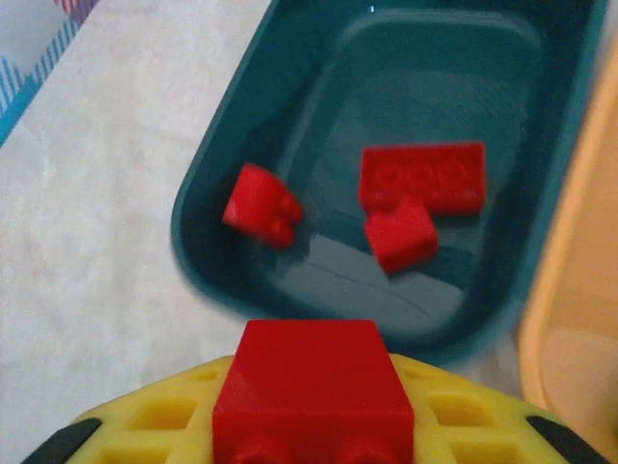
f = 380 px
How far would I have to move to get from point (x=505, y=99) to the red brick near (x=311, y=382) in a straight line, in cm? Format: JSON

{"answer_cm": 22.7}

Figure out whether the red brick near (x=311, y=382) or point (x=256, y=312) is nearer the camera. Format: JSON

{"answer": "red brick near (x=311, y=382)"}

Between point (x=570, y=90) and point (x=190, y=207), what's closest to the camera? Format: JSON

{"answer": "point (x=570, y=90)"}

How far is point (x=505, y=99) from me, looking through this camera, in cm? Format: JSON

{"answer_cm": 22.5}

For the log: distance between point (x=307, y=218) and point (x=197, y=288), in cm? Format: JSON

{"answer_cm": 9.1}

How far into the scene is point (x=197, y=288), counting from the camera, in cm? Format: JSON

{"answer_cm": 17.2}

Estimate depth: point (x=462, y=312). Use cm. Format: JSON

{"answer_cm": 19.3}

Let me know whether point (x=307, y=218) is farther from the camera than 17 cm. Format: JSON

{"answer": true}

